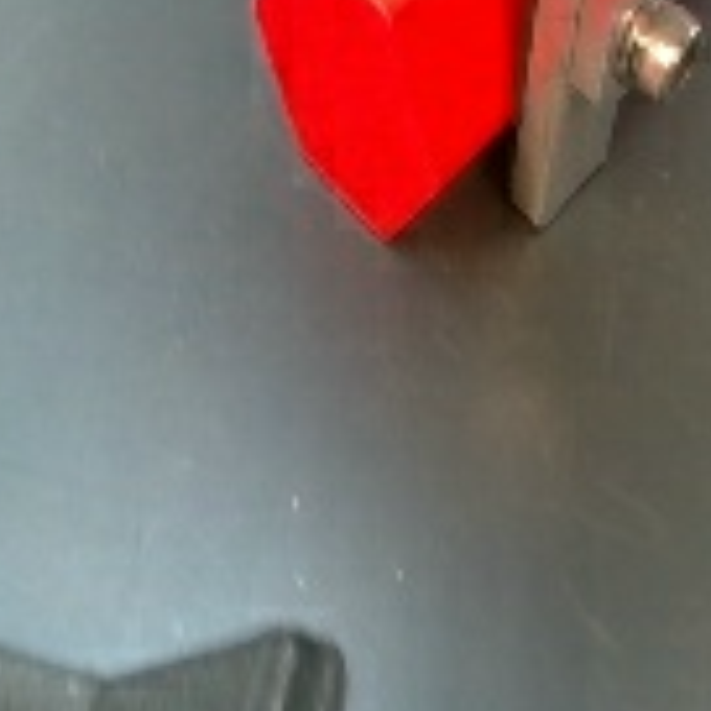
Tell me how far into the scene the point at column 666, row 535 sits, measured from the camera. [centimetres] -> 11.3 centimetres
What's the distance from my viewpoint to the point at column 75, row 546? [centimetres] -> 11.4 centimetres
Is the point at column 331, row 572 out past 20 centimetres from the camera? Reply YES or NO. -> NO
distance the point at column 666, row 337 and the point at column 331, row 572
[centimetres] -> 5.9 centimetres
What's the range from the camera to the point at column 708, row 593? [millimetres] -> 110 millimetres
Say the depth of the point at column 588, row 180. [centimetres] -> 13.9 centimetres
